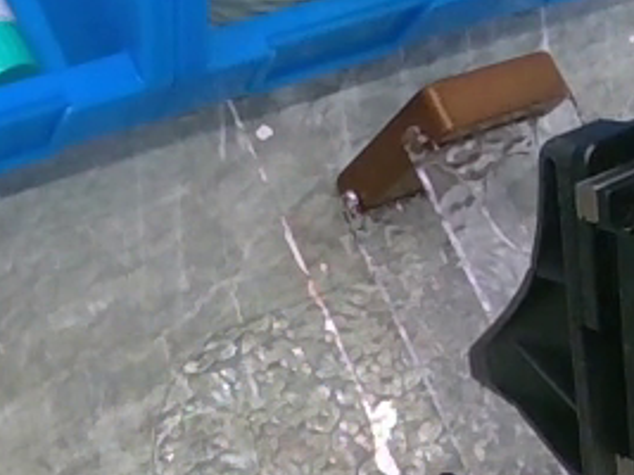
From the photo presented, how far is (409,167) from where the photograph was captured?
15.61 inches

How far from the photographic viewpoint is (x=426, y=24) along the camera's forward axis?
0.431 meters

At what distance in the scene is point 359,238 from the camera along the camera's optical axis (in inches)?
16.87

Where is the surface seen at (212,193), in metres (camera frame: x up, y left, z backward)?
(0.017, 0.042, -0.411)

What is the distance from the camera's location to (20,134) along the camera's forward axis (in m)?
0.340

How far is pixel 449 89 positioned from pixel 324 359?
0.111 metres

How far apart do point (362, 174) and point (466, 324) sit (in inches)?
3.01

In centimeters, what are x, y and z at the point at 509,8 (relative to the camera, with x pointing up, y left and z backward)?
(9.4, -7.8, -46.1)

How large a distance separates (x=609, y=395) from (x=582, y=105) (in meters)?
0.242

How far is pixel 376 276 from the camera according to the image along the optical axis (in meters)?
0.425

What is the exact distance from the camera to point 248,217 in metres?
0.413

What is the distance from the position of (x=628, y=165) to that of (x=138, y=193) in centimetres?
19.9

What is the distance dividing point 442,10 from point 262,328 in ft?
0.467

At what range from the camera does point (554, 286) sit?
0.298 meters

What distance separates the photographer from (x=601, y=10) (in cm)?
52.6

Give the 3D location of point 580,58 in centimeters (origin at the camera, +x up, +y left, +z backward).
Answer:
(8.1, -11.9, -51.0)

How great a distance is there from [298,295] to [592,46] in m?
0.205

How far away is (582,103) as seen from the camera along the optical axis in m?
0.501
